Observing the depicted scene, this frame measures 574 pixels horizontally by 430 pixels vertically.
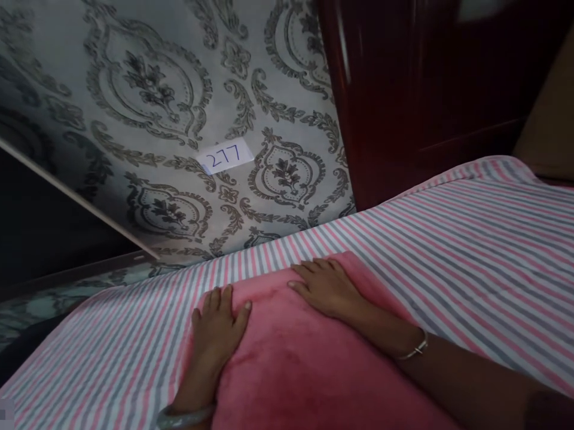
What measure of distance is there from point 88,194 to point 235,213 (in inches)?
14.17

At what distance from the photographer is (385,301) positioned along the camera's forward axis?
0.310 meters

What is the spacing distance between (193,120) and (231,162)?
133 millimetres

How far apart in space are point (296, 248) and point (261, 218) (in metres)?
0.165

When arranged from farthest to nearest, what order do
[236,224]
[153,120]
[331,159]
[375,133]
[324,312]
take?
1. [236,224]
2. [331,159]
3. [375,133]
4. [153,120]
5. [324,312]

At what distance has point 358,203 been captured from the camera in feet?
2.124

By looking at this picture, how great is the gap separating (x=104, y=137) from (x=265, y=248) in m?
0.509

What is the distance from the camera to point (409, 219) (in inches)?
21.09

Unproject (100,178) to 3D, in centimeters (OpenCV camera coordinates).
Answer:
(-44.0, -11.3, 42.8)

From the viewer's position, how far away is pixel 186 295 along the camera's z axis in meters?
0.490

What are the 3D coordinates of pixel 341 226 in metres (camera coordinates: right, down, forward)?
(0.161, 0.045, 0.583)

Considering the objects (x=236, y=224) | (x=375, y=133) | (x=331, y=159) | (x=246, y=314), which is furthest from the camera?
(x=236, y=224)

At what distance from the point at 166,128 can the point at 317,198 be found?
17.67 inches

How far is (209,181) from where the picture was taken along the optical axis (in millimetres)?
490

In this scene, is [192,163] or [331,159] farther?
[331,159]

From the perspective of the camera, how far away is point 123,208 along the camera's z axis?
1.578ft

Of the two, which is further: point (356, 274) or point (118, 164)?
point (118, 164)

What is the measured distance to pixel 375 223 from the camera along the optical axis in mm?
552

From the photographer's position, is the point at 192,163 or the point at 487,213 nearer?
the point at 192,163

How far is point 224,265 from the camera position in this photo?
0.561 meters

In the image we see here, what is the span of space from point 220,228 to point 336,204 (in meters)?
0.385

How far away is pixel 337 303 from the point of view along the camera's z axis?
301 millimetres

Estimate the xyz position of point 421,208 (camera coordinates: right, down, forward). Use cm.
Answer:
(38.1, -2.5, 57.2)
